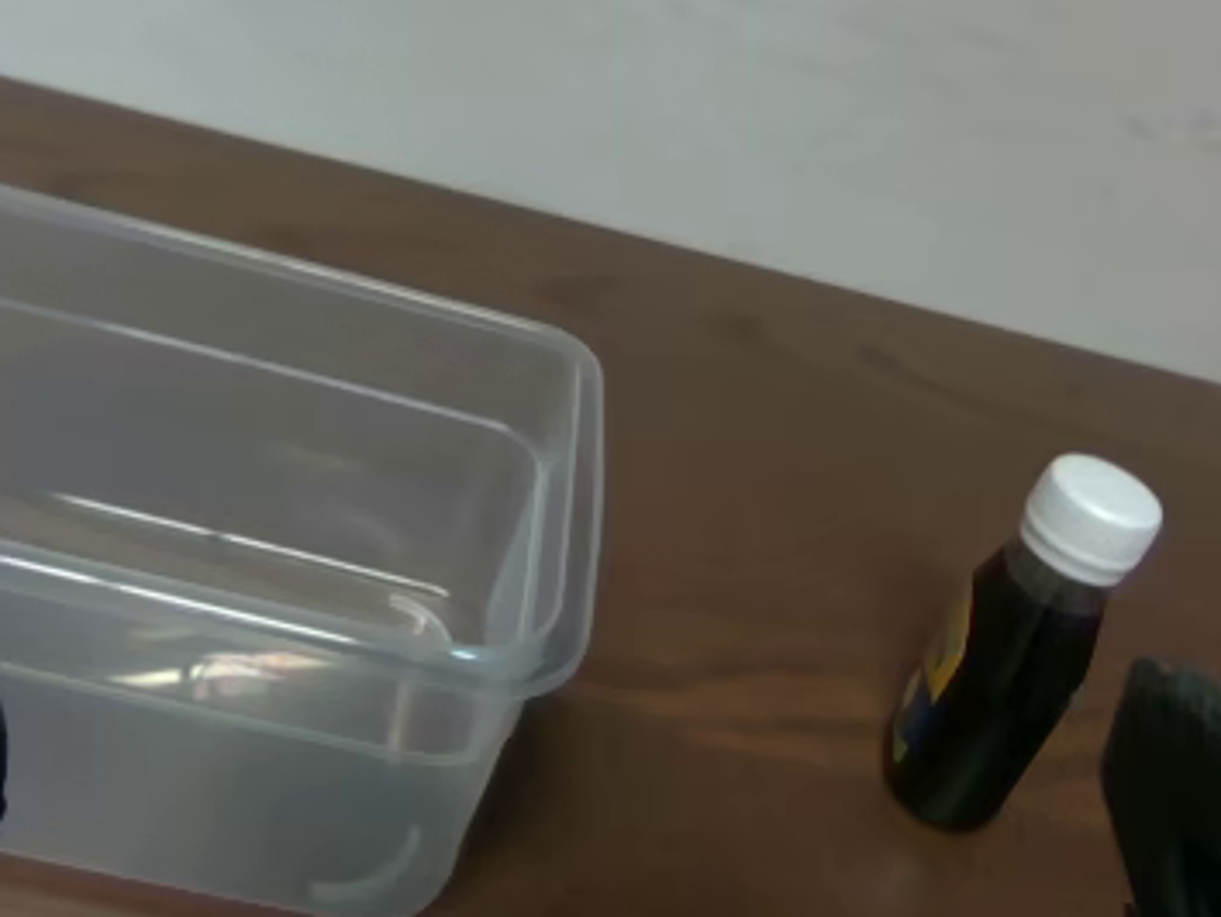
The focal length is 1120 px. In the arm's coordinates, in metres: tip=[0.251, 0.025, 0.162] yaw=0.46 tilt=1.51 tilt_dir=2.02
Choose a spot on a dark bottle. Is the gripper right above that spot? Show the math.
Dark bottle: at (995, 680)
Spot straight below the gripper: below the picture
Error right in the picture ≈ 0.142 m
Error up in the picture ≈ 0.153 m
Picture right, in the arm's axes = (cos(yaw), sin(yaw)) = (cos(0.46), sin(0.46)) = (0.896, 0.444)
Picture up, in the arm's axes = (-sin(yaw), cos(yaw)) = (-0.444, 0.896)
Move = error right × picture right + error up × picture up = 0.142 × (0.896, 0.444) + 0.153 × (-0.444, 0.896) = (0.059, 0.200) m
Target = tip + move = (0.251, 0.025) + (0.059, 0.200) = (0.310, 0.225) m
Length of the move = √(0.059² + 0.200²) = 0.209 m
Lined up (within 0.02 m)? 0.209 ≥ 0.02, so no
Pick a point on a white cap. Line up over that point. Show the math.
White cap: at (1095, 508)
Spot straight below the gripper: below the picture
Error right in the picture ≈ 0.149 m
Error up in the picture ≈ 0.159 m
Picture right, in the arm's axes = (cos(yaw), sin(yaw)) = (cos(0.46), sin(0.46)) = (0.896, 0.444)
Picture up, in the arm's axes = (-sin(yaw), cos(yaw)) = (-0.444, 0.896)
Move = error right × picture right + error up × picture up = 0.149 × (0.896, 0.444) + 0.159 × (-0.444, 0.896) = (0.063, 0.209) m
Target = tip + move = (0.251, 0.025) + (0.063, 0.209) = (0.314, 0.234) m
Length of the move = √(0.063² + 0.209²) = 0.218 m
Lined up already (within 0.02 m)? 0.218 ≥ 0.02, so no
